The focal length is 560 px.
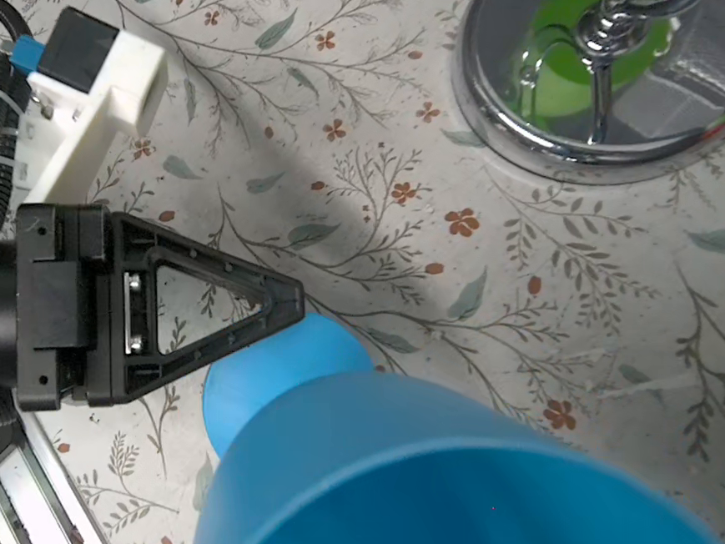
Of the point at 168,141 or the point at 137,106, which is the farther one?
the point at 168,141

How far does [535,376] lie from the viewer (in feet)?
1.063

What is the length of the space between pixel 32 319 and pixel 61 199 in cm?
5.8

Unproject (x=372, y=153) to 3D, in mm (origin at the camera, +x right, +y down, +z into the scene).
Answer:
(2, -68, 363)

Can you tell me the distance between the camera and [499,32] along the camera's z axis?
35.5cm

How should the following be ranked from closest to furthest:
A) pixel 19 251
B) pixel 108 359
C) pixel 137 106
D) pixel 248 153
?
pixel 19 251, pixel 108 359, pixel 137 106, pixel 248 153

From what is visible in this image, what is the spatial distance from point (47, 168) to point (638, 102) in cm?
29.2

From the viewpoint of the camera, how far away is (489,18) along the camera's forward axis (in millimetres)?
358

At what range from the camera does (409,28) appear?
1.258ft

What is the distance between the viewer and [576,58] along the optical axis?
1.134 feet

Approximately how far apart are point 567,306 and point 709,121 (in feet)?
0.339

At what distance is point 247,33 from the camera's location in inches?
15.41

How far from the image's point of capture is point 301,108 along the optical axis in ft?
1.224

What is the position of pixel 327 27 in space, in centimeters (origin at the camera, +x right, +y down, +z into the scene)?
(-2.7, -15.3, 38.8)

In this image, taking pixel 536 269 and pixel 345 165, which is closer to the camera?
pixel 536 269

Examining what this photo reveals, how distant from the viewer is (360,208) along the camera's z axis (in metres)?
0.353

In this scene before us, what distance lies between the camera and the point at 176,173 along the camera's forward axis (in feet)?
1.201

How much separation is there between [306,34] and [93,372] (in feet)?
0.921

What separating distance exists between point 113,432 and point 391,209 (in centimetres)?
21.2

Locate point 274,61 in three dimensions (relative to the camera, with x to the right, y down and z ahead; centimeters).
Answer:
(-6.1, -13.4, 38.4)

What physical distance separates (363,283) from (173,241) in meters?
0.153

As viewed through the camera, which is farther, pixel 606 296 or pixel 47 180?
pixel 606 296

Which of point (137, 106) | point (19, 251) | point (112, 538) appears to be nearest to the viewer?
point (19, 251)
